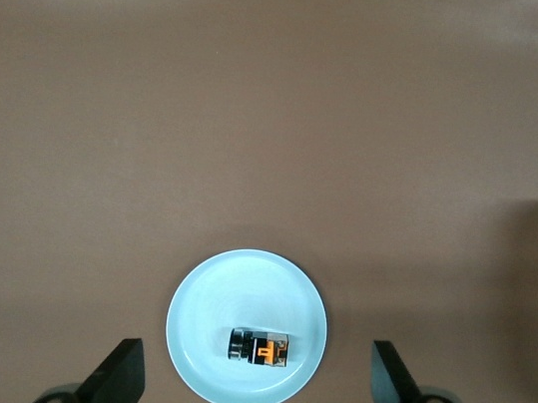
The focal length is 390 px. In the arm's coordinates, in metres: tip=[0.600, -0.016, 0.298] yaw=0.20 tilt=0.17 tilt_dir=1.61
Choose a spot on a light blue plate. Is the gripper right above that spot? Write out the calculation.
Light blue plate: at (242, 288)
Spot straight below the gripper: (267, 287)
Error right in the picture ≈ -0.031 m
Error up in the picture ≈ 0.000 m
Picture right, in the arm's axes = (cos(yaw), sin(yaw)) = (cos(0.20), sin(0.20)) = (0.980, 0.199)
Picture up, in the arm's axes = (-sin(yaw), cos(yaw)) = (-0.199, 0.980)
Move = error right × picture right + error up × picture up = -0.031 × (0.980, 0.199) + 0.000 × (-0.199, 0.980) = (-0.030, -0.006) m
Goal = tip + move = (0.600, -0.016) + (-0.030, -0.006) = (0.570, -0.022) m
Length of the move = √((-0.030)² + (-0.006)²) = 0.031 m
Lined up (within 0.02 m)? 0.031 ≥ 0.02, so no
